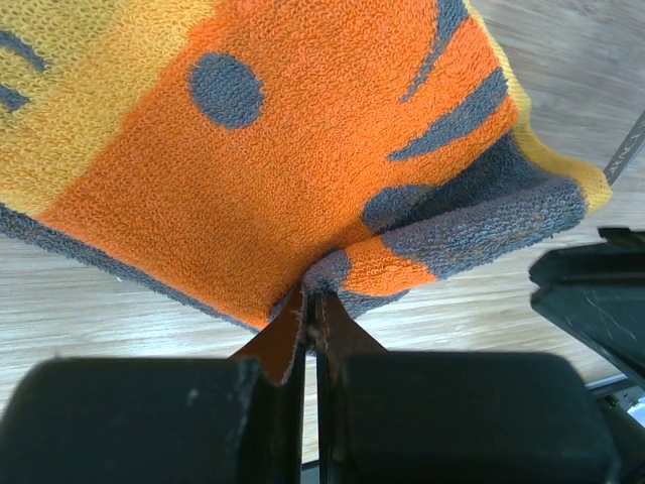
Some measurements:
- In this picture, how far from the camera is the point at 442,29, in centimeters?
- 11.6 centimeters
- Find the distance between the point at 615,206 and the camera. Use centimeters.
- 23.3 centimeters
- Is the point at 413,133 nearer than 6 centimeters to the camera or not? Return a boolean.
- false
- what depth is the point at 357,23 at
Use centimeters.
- 10.7 centimeters
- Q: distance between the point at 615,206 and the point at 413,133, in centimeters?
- 17.7 centimeters
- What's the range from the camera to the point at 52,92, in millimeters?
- 90 millimeters
